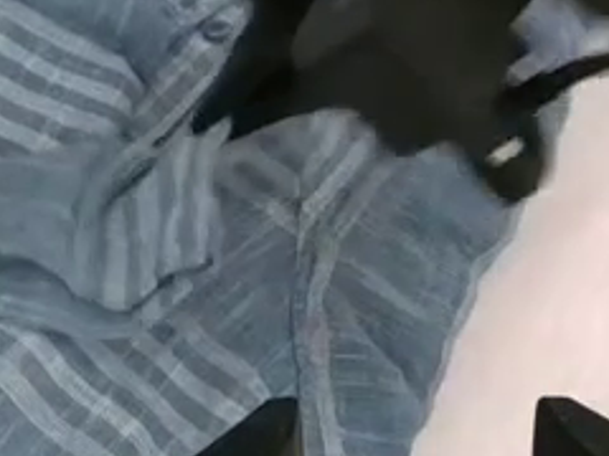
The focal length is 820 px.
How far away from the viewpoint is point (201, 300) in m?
0.326

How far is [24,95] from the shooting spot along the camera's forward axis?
326 millimetres

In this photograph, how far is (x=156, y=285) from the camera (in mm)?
322

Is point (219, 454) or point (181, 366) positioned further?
point (181, 366)

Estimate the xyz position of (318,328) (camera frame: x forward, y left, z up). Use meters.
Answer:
(0.340, -0.006, -0.042)

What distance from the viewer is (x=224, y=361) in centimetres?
31.5

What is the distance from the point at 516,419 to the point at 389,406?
72mm

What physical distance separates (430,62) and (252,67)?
0.091 metres

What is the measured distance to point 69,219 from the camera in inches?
12.77

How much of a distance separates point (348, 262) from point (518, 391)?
11.4 cm

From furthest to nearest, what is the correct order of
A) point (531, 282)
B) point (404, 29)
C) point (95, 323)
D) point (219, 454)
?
1. point (531, 282)
2. point (95, 323)
3. point (404, 29)
4. point (219, 454)

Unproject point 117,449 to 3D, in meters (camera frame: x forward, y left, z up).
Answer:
(0.283, 0.065, -0.077)

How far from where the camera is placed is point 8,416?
0.275 m

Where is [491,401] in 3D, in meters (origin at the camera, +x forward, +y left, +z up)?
(0.388, -0.090, -0.084)

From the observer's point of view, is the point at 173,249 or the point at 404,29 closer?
the point at 404,29

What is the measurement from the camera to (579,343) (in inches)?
16.67

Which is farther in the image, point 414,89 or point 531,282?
point 531,282

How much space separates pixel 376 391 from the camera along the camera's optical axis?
362 millimetres

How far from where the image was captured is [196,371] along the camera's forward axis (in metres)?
0.308

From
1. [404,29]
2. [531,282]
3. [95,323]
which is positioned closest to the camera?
[404,29]

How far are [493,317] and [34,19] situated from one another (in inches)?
9.81

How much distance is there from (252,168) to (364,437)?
126 mm

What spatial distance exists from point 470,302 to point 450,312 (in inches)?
0.59
